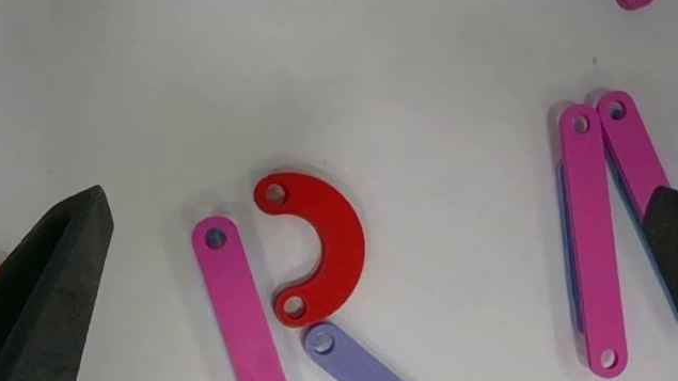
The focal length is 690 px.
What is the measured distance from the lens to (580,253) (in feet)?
1.065

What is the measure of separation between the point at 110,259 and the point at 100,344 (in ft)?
0.119

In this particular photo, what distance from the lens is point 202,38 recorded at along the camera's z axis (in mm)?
305

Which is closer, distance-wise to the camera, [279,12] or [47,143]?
[47,143]

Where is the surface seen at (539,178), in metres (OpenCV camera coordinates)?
(0.096, -0.005, 0.332)

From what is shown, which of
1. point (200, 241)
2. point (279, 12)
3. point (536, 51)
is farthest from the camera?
point (536, 51)

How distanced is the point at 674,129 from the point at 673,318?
94mm

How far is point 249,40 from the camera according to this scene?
309 mm

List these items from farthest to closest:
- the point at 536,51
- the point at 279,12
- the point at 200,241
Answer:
the point at 536,51 → the point at 279,12 → the point at 200,241

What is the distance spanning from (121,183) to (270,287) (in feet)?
0.259

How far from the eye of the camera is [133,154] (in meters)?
0.297

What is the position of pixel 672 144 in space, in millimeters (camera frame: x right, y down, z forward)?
(166, -22, 346)

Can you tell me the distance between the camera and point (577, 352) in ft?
1.089

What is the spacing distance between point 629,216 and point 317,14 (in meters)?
0.179

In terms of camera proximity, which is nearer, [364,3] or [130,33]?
[130,33]

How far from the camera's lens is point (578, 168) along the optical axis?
1.065 feet

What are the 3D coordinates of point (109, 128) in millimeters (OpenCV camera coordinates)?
(-98, -26, 295)

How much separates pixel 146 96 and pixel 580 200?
0.665 ft

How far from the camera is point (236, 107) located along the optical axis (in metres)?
0.306

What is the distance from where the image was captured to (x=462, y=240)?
0.323 metres

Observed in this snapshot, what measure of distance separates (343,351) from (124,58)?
0.523ft

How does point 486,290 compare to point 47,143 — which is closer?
point 47,143

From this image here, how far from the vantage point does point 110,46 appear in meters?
0.297
